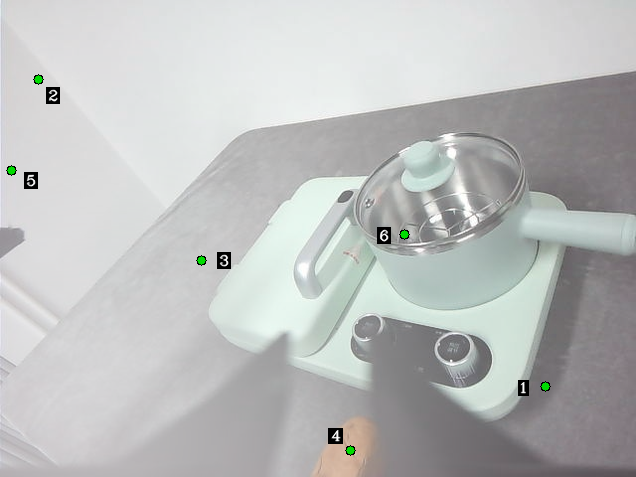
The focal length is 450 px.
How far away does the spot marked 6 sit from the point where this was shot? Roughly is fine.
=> 46 cm
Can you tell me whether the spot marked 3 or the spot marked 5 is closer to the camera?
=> the spot marked 3
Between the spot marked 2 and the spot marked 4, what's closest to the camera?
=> the spot marked 4
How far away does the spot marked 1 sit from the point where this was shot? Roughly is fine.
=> 39 cm
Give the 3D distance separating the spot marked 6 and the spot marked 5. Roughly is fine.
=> 135 cm
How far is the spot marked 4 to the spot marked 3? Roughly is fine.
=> 50 cm
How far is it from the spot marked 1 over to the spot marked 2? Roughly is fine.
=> 154 cm
